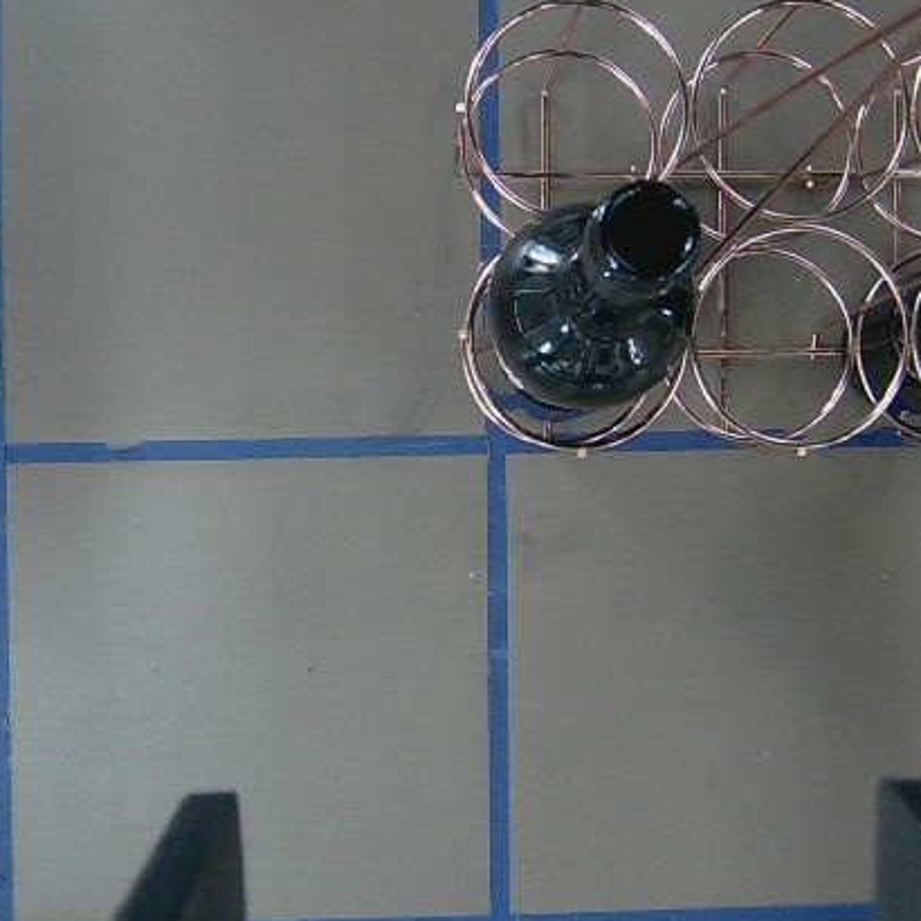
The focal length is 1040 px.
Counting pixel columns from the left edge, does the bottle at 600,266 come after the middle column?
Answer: yes
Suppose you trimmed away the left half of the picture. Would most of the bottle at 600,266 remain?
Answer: yes
